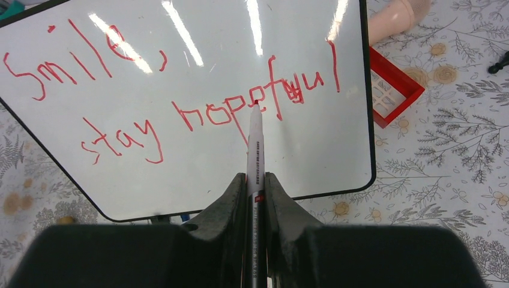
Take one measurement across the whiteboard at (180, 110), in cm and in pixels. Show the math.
Physical size ≈ 42.5 cm
Opposite edges: (10, 110), (370, 110)
Size in pixels = 370 - 10 = 360 px
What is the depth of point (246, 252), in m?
0.103
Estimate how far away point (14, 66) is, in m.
0.282
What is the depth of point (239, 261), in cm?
8.8
